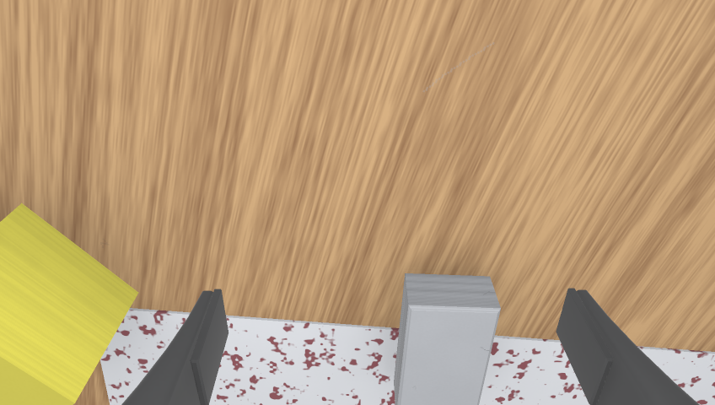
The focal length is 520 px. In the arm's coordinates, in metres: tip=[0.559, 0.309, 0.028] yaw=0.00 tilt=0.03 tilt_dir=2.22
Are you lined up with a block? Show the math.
Block: pixel (444, 339)
Where the gripper would land: (385, 192)
Error right in the image ≈ 0.021 m
Error up in the image ≈ -0.046 m
Image right, in the arm's axes = (cos(yaw), sin(yaw)) = (cos(0.00), sin(0.00)) = (1.000, 0.000)
Image up, in the arm's axes = (-sin(yaw), cos(yaw)) = (0.000, 1.000)
Move = error right × image right + error up × image up = 0.021 × (1.000, 0.000) + (-0.046) × (0.000, 1.000) = (0.021, -0.046) m
Goal = tip + move = (0.559, 0.309) + (0.021, -0.046) = (0.580, 0.263) m
Distance to move = √(0.021² + (-0.046)²) = 0.051 m
Lined up (within 0.02 m)? 0.051 ≥ 0.02, so no
